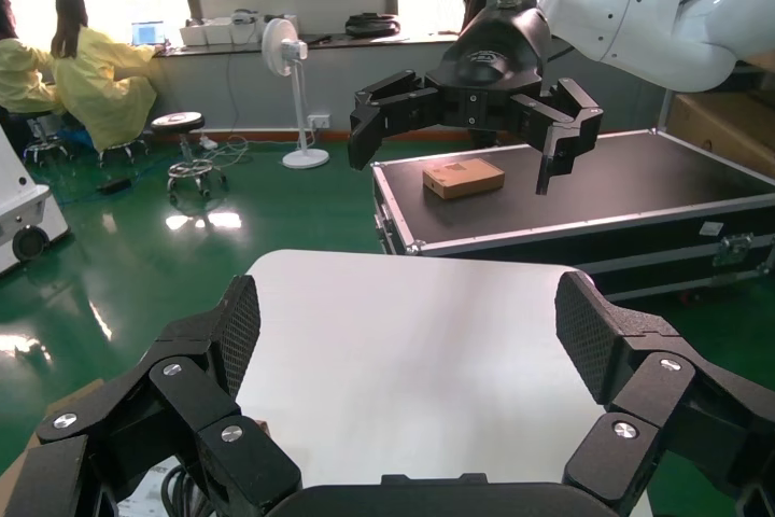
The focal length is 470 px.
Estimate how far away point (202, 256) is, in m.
2.526
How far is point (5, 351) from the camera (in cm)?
192.8
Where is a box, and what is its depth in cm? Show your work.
Position in the image: (462, 178)
Edge pixels: (425, 187), (501, 170)
Apparent size = sqrt((501 - 425)**2 + (187 - 170)**2) = 78 px
Real size ~ 28.8 cm
Depth = focal length * real size / apparent size = 470 * 28.8 / 78 = 173.5 cm
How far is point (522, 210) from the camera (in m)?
1.558
